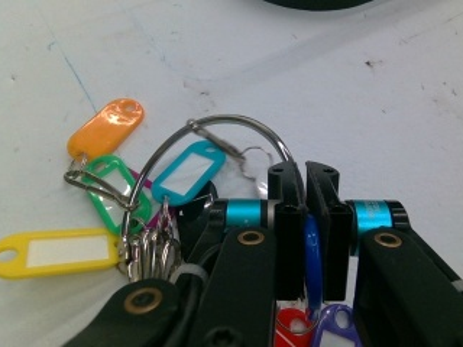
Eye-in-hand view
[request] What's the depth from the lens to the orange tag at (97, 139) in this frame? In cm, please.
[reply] 16.8
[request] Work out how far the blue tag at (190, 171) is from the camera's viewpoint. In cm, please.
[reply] 16.0
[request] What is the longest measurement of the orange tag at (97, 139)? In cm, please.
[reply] 4.7
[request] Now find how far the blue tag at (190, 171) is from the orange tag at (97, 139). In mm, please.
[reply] 56
